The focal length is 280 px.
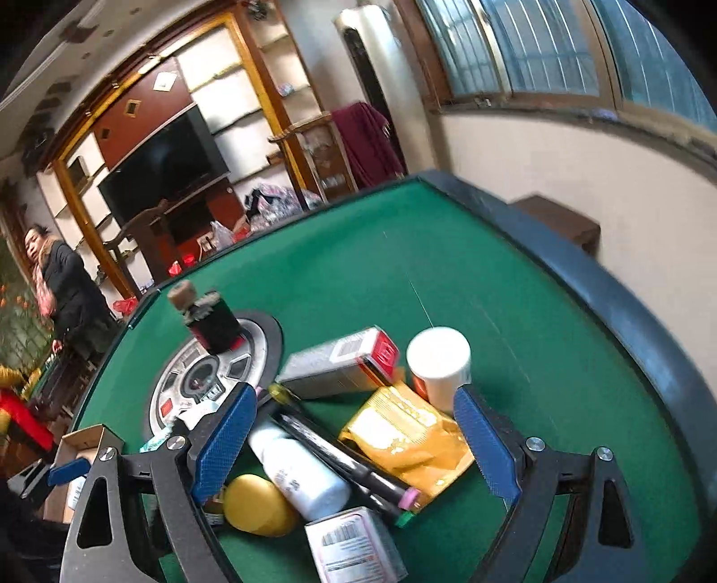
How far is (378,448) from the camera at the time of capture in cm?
14.3

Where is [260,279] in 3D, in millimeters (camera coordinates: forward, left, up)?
(431, 153, 50)

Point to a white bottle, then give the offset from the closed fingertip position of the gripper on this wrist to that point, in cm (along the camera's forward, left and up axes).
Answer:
(298, 476), offset (0.5, 3.3, -5.8)

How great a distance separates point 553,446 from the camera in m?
0.121

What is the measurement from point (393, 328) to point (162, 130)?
2.405m

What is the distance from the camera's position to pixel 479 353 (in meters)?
0.195

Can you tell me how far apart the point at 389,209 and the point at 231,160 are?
6.553 ft

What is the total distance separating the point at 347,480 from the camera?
0.442 ft

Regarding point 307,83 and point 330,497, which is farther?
point 307,83

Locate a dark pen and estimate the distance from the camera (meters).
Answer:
(341, 458), 0.140 meters

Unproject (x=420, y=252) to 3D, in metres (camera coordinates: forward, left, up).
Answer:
(0.329, -0.082, 0.071)

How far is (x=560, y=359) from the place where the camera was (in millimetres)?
161

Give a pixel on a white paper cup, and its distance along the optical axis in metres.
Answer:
(439,361), 0.137 metres

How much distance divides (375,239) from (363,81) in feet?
5.435

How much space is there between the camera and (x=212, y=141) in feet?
5.219

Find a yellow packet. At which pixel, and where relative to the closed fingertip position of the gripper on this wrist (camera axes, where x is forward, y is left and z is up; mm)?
[408,435], offset (11, -29, -33)

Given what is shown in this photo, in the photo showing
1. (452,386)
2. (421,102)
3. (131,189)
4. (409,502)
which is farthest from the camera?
(131,189)

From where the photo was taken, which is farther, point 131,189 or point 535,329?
point 131,189

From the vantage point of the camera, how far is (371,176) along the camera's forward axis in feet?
3.542

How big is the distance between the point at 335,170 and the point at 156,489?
49.54 inches

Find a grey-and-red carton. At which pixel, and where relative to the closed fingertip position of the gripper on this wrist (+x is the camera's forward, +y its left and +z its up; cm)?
[341,363], offset (3.8, 0.9, 0.3)

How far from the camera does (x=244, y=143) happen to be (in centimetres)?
176.7
